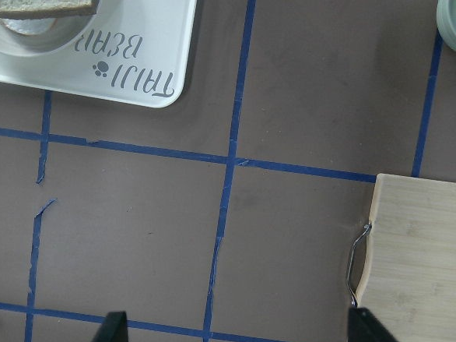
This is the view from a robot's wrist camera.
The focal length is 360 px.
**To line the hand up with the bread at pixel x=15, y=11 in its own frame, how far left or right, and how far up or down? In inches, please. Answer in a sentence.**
To center the bread at pixel x=15, y=11 on the tool axis, the gripper moves 9.0 in left and 8.9 in up.

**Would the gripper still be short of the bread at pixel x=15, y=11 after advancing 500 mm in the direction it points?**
Nope

